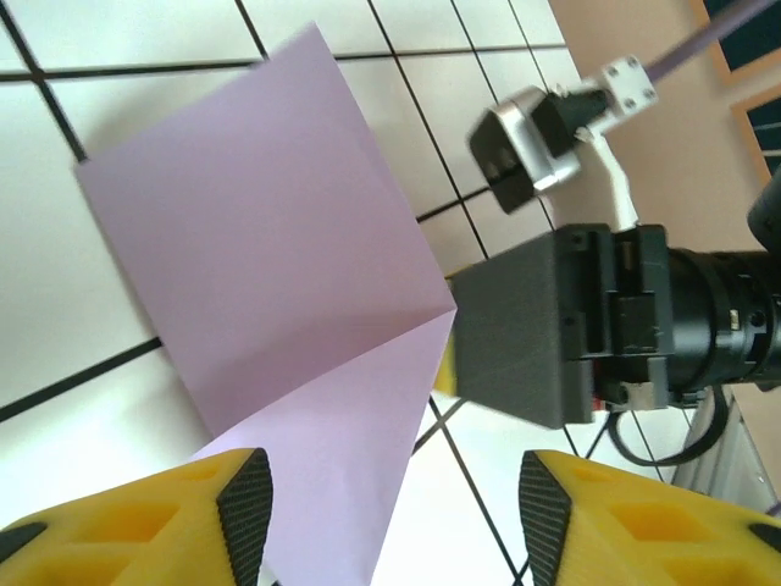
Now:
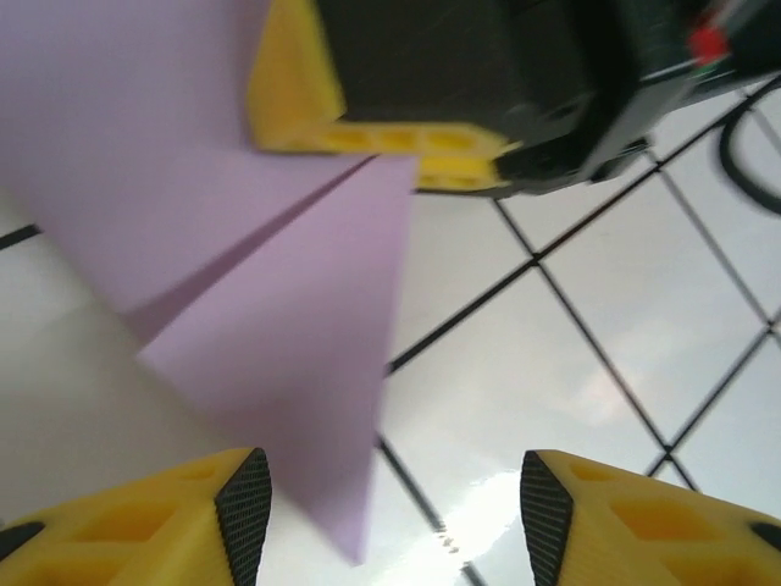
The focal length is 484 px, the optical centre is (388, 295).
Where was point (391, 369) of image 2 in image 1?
hidden
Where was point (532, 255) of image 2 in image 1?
[439, 419]
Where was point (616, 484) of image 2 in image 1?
on the gripper
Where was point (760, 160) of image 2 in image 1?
hidden
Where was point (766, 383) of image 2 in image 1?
hidden
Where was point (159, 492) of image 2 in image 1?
on the gripper
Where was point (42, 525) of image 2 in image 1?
on the gripper
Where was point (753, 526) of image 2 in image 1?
on the gripper
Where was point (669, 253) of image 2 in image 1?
hidden
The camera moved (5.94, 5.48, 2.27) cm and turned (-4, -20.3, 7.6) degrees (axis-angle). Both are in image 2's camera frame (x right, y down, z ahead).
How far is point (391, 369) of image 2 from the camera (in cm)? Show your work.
In image 1: hidden, so can't triangulate
Depth by eye ≈ 17.4 cm
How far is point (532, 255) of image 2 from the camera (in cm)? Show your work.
In image 1: (439, 419)
Lens distortion: small
Corrected for the turn = (439, 419) rotated by (4, 20.3, -7.6) degrees = (641, 375)
Parallax in y = 375 - 255 = 120 px
Pixels from centre = 375 - 295 = 80 px
Depth = (focal length * move down - pixels from centre * move ahead) / parallax = (484 * 5.48 - 80 * 2.27) / 120 = (2652.32 - 181.6) / 120 = 2470.72 / 120 = 20.6 cm
